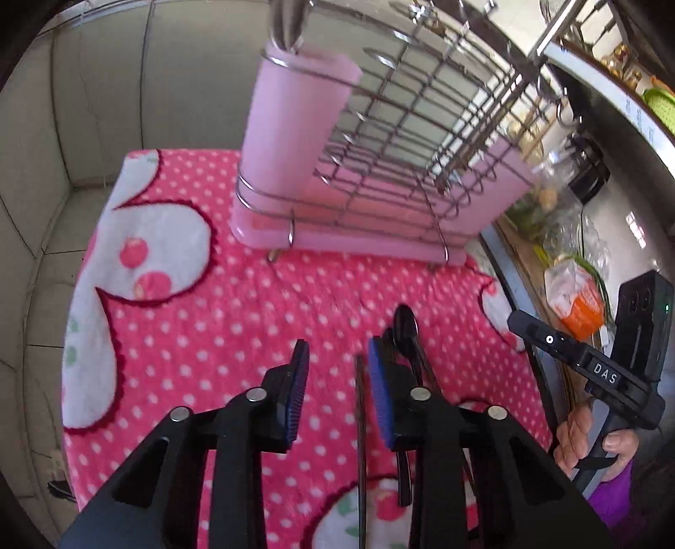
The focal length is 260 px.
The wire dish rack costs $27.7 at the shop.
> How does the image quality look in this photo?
It is a bit soft and grainy, with wide-angle distortion and dark corners.
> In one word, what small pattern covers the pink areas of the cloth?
Dots
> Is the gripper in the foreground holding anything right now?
No, its two jaws are open with nothing gripped between them.
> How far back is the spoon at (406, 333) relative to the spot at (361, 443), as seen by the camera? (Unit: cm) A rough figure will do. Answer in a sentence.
Measured from the camera, the spoon at (406, 333) sits behind the spot at (361, 443) by 6 centimetres.
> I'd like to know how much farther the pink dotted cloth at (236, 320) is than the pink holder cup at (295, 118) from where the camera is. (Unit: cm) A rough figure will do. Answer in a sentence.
The distance from the camera to the pink dotted cloth at (236, 320) minus the distance to the pink holder cup at (295, 118) comes out to 5 centimetres.
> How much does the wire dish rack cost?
$27.7
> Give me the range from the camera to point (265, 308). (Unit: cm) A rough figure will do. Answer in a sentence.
The estimated depth of point (265, 308) from the camera is 20 centimetres.
